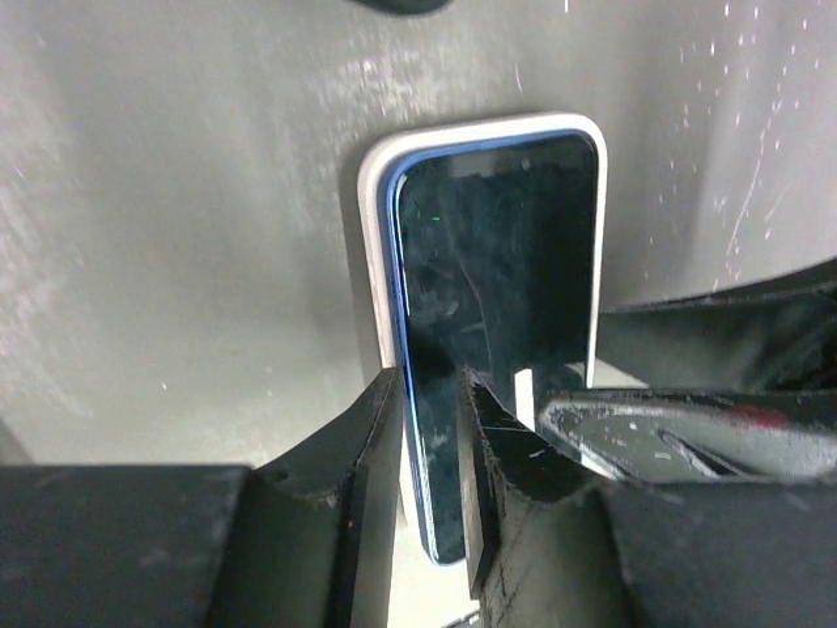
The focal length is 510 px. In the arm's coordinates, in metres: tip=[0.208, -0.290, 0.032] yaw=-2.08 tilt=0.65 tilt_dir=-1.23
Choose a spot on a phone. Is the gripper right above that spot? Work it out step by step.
Phone: pixel (484, 212)
Going straight down, the gripper lands at: (422, 374)
Gap right in the image ≈ 0.020 m
Gap up in the image ≈ 0.047 m
Image right, in the arm's axes = (cos(yaw), sin(yaw)) = (cos(-2.08), sin(-2.08)) = (-0.487, -0.873)
Image up, in the arm's axes = (-sin(yaw), cos(yaw)) = (0.873, -0.487)
Move = gap right × image right + gap up × image up = 0.020 × (-0.487, -0.873) + 0.047 × (0.873, -0.487) = (0.031, -0.040) m
New position = tip + move = (0.208, -0.290) + (0.031, -0.040) = (0.239, -0.330) m
Distance to move = √(0.031² + (-0.040)²) = 0.051 m
Lined up (within 0.02 m)? 0.051 ≥ 0.02, so no
